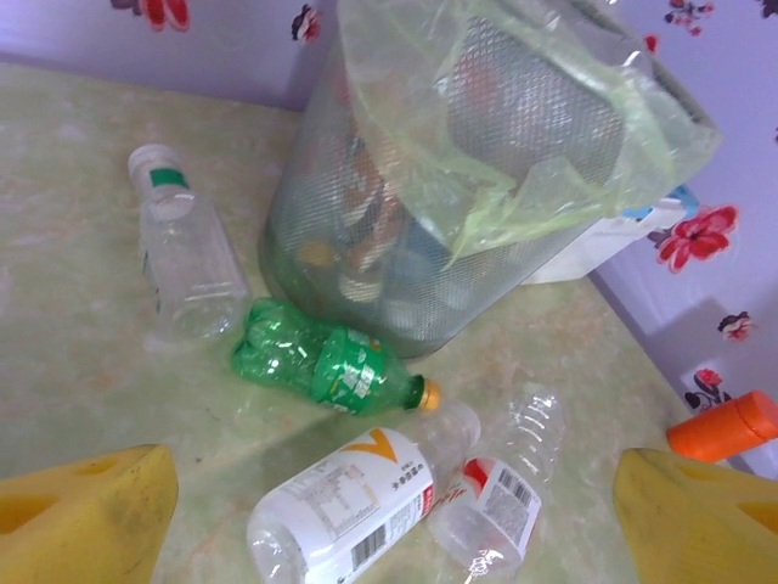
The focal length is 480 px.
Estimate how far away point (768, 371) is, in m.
0.64
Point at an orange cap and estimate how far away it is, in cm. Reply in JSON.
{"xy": [736, 426], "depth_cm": 51.6}
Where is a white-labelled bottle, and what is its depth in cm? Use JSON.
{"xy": [322, 526], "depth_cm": 24.8}
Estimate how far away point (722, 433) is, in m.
0.53
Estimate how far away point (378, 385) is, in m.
0.34
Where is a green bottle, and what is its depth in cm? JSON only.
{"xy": [325, 361], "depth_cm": 33.3}
